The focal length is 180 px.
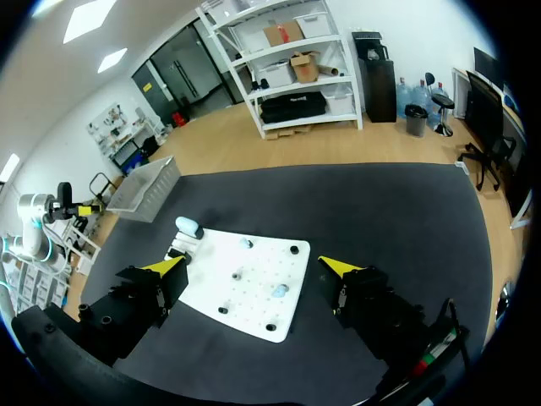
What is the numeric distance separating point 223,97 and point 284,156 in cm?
301.4

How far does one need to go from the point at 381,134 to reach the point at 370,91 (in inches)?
18.41

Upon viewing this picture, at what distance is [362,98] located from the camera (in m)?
1.682

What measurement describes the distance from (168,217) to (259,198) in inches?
10.79

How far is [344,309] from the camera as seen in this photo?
0.068 meters

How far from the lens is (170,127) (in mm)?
4740

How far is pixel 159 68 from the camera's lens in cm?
325.5

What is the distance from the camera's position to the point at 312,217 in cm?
30.2

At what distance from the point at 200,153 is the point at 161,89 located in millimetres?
3201

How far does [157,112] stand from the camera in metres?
4.470

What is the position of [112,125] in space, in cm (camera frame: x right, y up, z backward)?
(-411.0, 202.8, -347.9)

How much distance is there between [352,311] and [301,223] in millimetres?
244

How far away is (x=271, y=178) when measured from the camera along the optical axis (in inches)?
16.09

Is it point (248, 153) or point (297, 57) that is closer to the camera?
point (297, 57)

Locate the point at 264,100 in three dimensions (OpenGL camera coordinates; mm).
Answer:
(69, 1265, -2087)

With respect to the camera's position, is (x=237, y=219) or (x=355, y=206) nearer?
(x=355, y=206)

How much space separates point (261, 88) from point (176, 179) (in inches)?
64.43

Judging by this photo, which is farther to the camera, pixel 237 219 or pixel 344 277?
pixel 237 219

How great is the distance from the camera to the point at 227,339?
20.6 centimetres

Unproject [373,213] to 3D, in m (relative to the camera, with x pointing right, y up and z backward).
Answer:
(0.193, -0.027, -0.258)

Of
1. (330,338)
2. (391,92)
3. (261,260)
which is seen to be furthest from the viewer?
(391,92)

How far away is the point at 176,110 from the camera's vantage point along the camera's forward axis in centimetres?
428.4

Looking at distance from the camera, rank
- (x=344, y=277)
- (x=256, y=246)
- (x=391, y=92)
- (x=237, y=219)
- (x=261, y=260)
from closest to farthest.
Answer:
(x=344, y=277) → (x=261, y=260) → (x=256, y=246) → (x=237, y=219) → (x=391, y=92)
